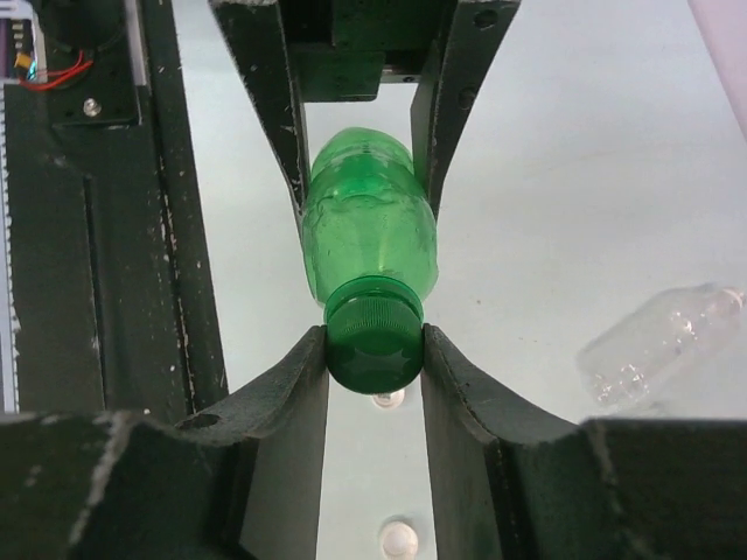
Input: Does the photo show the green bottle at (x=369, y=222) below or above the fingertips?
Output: above
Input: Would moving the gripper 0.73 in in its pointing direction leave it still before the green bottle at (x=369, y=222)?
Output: yes
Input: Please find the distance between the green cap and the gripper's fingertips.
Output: about 0.6 in
